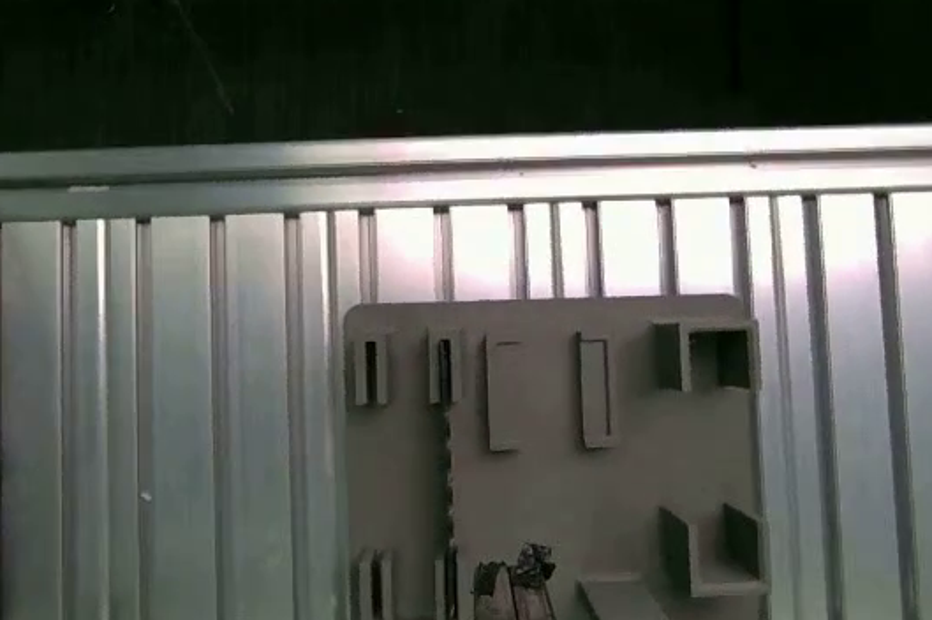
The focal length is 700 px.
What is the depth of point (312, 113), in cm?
119.8
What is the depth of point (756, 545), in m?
0.323
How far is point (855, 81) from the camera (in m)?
1.225
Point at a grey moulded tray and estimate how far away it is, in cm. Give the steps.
Pixel: (580, 427)
Edges: (347, 488), (757, 477)
Size in the image = √((757 − 347)² + (488 − 477)²) = 410 px
True size ≈ 21.2 cm
Depth = focal length × true size / size in the image = 700 × 21.2 / 410 = 36.2 cm
